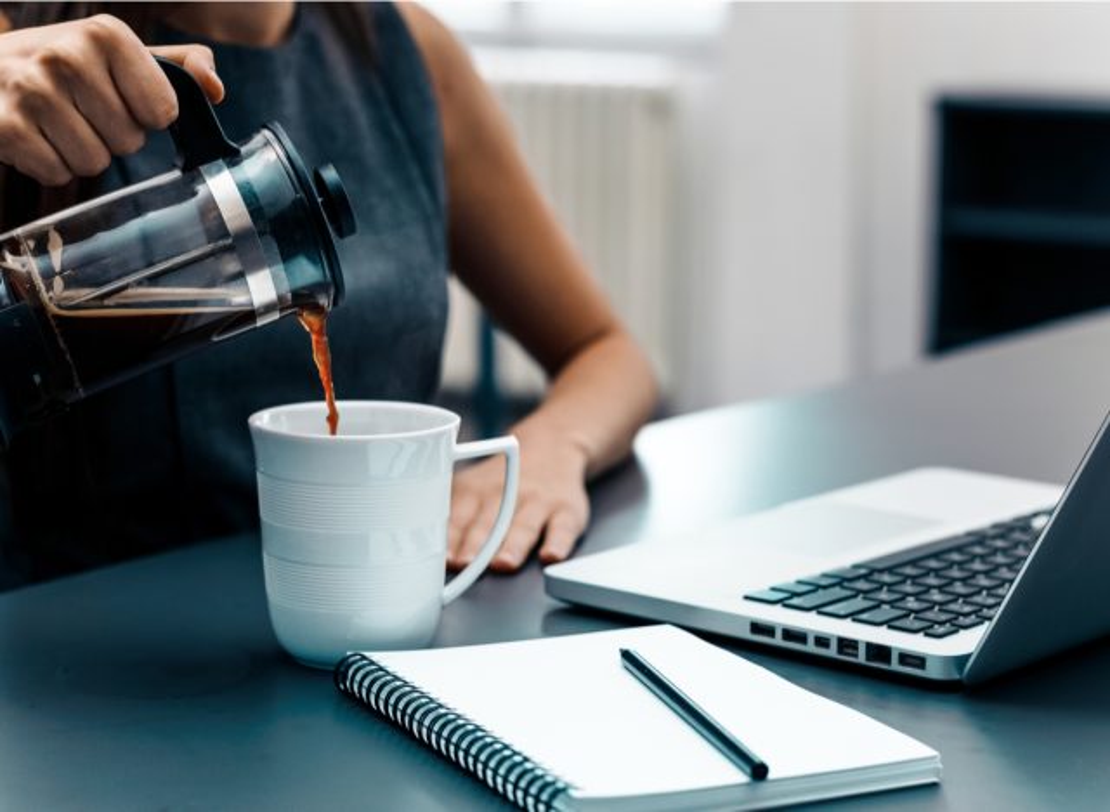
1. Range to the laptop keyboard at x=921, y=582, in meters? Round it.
1.12 m
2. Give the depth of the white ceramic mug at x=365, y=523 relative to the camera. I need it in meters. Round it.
1.03 m
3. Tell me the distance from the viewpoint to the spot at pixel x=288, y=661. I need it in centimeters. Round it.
106 cm
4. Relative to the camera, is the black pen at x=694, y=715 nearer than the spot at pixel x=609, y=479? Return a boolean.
True
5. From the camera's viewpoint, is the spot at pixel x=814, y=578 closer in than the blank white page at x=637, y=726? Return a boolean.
False
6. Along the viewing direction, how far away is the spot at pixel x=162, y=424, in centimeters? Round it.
146 cm
